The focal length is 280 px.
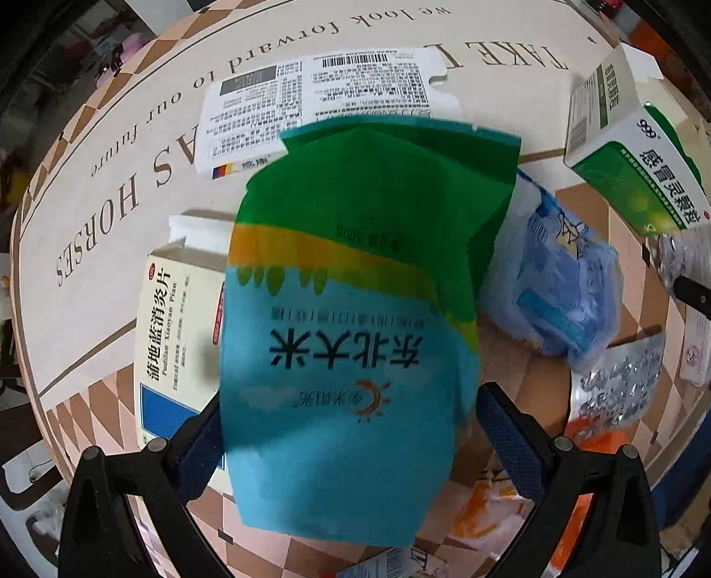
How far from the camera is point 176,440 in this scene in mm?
65

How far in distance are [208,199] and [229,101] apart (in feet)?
0.201

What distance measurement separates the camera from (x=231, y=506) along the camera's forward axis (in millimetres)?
116

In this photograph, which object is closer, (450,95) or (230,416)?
(230,416)

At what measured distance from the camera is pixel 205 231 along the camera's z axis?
116 mm

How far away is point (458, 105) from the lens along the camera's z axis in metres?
0.110

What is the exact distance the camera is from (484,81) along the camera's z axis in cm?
10.8

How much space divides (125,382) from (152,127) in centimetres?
16.4

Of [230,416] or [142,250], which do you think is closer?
[230,416]

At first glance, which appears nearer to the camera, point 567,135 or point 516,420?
point 516,420

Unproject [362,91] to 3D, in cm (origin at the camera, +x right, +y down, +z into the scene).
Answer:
(0.3, -9.8, 11.3)

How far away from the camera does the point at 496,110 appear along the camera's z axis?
10.8 centimetres

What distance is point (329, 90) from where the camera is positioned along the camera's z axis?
0.374 feet

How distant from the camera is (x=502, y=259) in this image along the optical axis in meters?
0.109

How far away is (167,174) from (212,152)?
0.104ft

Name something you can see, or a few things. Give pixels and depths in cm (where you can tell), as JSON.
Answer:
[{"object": "printed leaflet", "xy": [321, 86], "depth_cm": 11.4}, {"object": "tabletop", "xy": [99, 185]}, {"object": "yellow-white medicine box", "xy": [176, 340]}]

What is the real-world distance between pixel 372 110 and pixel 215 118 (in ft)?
0.280

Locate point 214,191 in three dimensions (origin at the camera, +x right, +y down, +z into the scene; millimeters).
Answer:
(-68, -48, 117)
